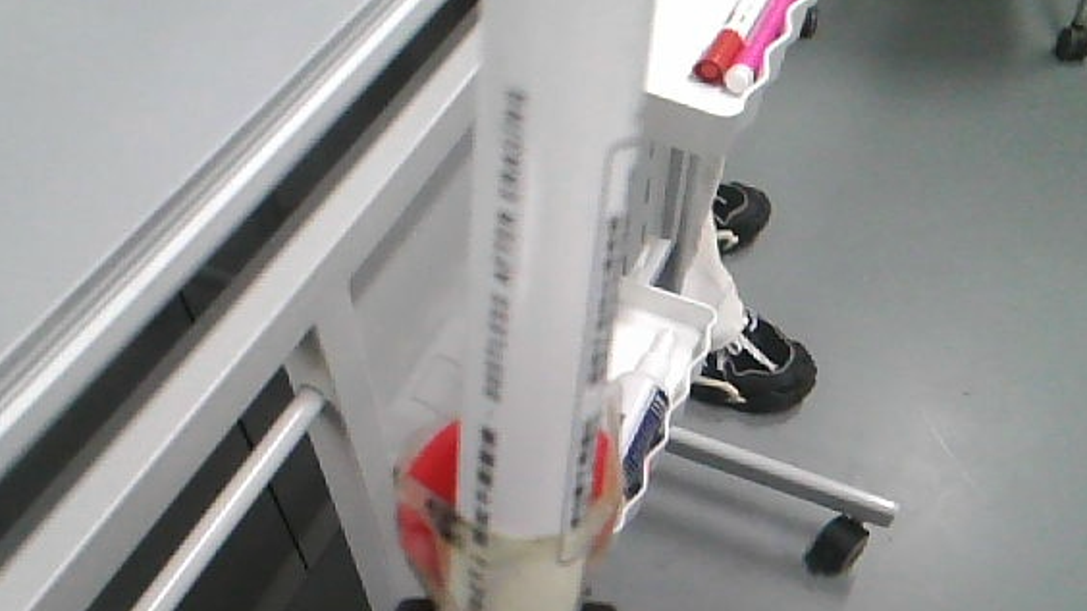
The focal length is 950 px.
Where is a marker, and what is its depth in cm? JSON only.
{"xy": [721, 54], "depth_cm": 48.4}
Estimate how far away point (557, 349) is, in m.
0.080
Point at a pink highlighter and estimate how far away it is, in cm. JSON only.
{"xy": [775, 12], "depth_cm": 51.0}
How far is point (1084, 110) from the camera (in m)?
1.567
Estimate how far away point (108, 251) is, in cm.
21.2
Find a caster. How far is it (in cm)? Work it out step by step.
Pixel: (841, 542)
Edges: (820, 573), (855, 520)
Size in pixels = sqrt((855 - 820)^2 + (573 - 520)^2) = 64 px
Actual size: about 7.4 cm
Distance from the camera = focal length * actual size / size in pixels = 950 * 7.4 / 64 = 109.8 cm
